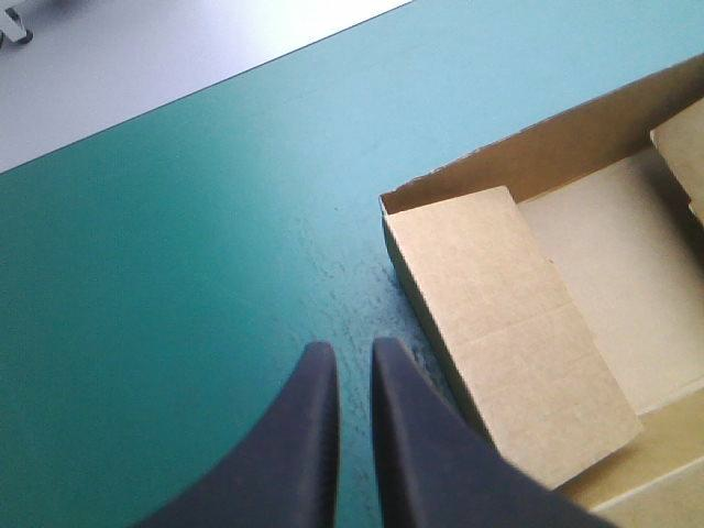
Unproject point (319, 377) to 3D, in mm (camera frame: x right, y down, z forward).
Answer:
(-5, 25, 97)

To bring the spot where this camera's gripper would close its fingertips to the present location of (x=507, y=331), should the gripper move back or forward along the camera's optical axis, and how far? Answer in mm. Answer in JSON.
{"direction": "forward", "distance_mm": 200}

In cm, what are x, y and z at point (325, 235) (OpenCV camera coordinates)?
(-2.0, -0.1, 47.0)

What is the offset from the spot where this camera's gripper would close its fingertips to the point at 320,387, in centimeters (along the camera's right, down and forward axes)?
(-0.6, -0.5, -2.6)

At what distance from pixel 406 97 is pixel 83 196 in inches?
12.59

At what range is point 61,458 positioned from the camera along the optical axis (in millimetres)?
432

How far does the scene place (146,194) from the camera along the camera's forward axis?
1.678 feet

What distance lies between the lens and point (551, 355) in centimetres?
32.3

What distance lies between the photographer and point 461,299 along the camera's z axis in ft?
1.044

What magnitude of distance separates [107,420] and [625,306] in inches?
16.21

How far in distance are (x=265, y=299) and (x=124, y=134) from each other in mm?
231

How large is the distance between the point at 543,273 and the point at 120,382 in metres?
0.340

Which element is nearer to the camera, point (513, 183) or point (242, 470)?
point (242, 470)

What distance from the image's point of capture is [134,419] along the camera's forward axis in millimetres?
435

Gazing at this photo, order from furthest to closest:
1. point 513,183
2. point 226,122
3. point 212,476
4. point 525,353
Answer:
point 226,122 > point 513,183 > point 525,353 > point 212,476

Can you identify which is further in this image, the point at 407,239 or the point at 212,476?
the point at 407,239

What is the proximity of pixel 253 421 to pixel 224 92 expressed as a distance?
314mm

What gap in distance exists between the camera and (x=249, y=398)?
0.428 metres

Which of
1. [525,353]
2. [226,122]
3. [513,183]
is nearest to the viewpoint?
[525,353]

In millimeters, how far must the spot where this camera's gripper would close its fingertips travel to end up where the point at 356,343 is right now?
316

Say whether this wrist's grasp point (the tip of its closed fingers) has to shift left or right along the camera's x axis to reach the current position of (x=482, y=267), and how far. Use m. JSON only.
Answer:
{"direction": "right", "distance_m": 0.081}

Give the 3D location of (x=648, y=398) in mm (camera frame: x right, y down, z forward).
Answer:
(211, 114, 386)

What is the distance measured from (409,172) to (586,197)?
14.7 centimetres

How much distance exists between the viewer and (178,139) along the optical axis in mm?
529

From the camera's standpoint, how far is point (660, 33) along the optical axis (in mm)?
496

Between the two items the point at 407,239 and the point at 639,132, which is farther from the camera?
the point at 639,132

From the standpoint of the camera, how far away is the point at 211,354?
0.446m
